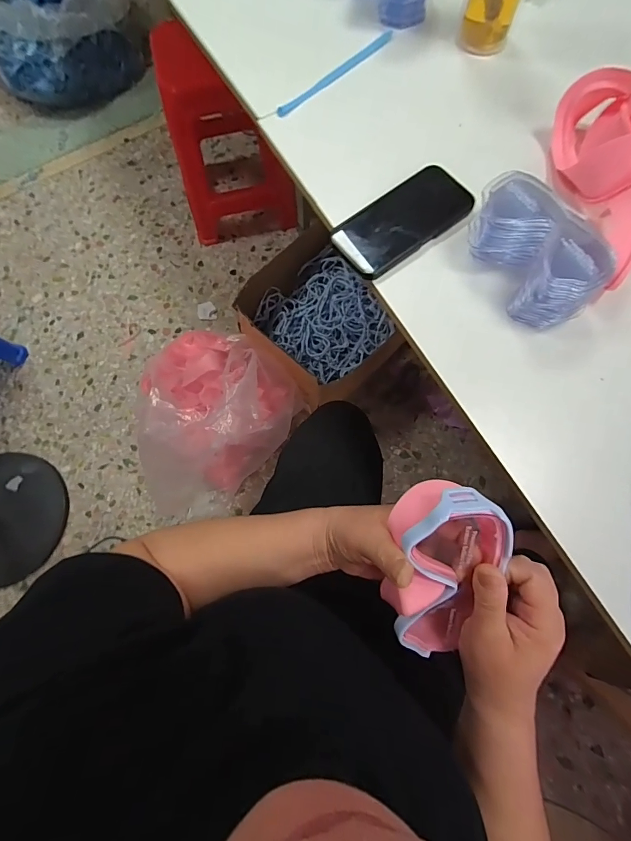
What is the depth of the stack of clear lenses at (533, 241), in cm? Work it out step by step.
Edge pixels: (484, 188), (595, 299)
True size parallel to the image plane ≈ 16.1 cm
Size in the image = √((595 - 484)² + (299 - 188)²) = 157 px
Focal length ≈ 400 px
Depth = focal length · true size / size in the image = 400 · 16.1 / 157 = 41.0 cm
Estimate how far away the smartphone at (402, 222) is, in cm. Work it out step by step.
Edge pixels: (346, 260), (458, 183)
True size parallel to the image plane ≈ 15.8 cm
Size in the image = √((458 - 346)² + (260 - 183)²) = 136 px
Depth = focal length · true size / size in the image = 400 · 15.8 / 136 = 46.5 cm
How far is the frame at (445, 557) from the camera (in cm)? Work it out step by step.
Edge pixels: (447, 480), (447, 652)
True size parallel to the image plane ≈ 13.7 cm
Size in the image = 652 - 480 = 172 px
Depth = focal length · true size / size in the image = 400 · 13.7 / 172 = 31.9 cm
